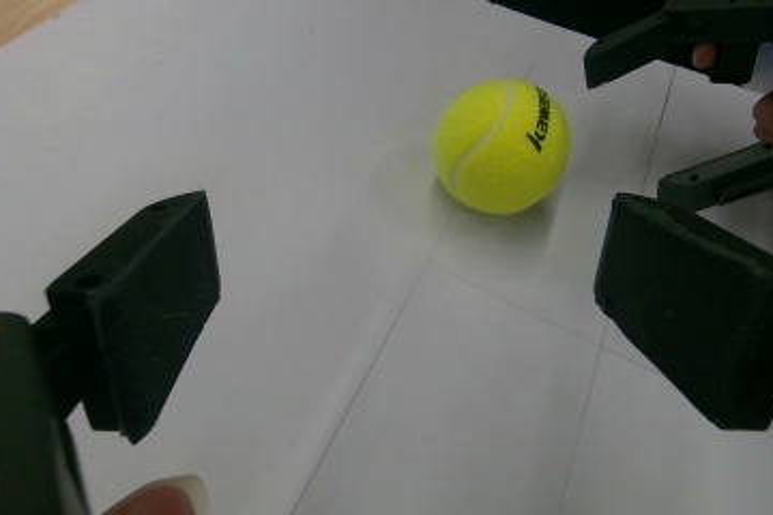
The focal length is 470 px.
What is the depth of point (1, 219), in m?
0.225
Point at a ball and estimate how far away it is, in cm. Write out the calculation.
Position in the image: (503, 149)
Edges: (434, 145), (570, 145)
Apparent span = 570 - 434 = 136 px
True span: about 6.3 cm
Distance = focal length * true span / apparent span = 470 * 6.3 / 136 = 21.8 cm
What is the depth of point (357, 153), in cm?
27.1
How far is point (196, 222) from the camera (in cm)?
9.0
